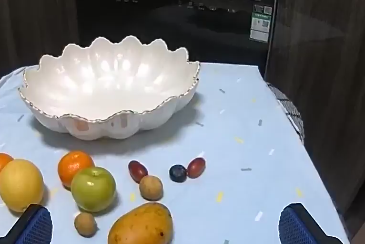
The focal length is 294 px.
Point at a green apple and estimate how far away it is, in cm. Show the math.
Location: (93, 189)
Edge pixels: (86, 168), (102, 211)
Apparent size = sqrt((102 - 86)^2 + (211 - 168)^2) = 46 px
Actual size: about 4.7 cm
Distance = focal length * actual size / apparent size = 294 * 4.7 / 46 = 30.0 cm
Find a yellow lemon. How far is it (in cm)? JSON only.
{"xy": [20, 185], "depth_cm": 27.3}
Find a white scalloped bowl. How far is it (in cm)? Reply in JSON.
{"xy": [113, 91], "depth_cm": 51.9}
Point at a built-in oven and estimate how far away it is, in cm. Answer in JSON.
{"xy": [175, 12], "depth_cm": 69.7}
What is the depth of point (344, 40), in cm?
52.1
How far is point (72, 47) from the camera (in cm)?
53.4
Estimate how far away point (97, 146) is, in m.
0.395
